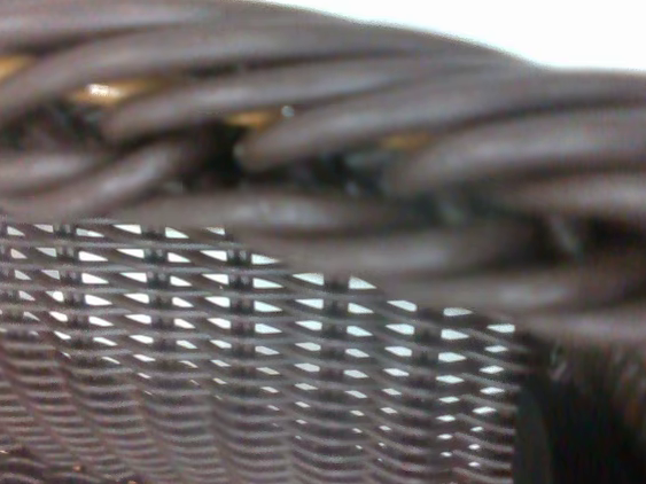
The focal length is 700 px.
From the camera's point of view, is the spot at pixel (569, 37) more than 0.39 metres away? no
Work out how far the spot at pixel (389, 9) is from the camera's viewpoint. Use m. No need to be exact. 0.30 metres
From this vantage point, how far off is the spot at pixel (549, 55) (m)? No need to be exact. 0.26 metres
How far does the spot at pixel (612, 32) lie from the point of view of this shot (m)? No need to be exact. 0.25 metres
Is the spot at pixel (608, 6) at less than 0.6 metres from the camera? yes
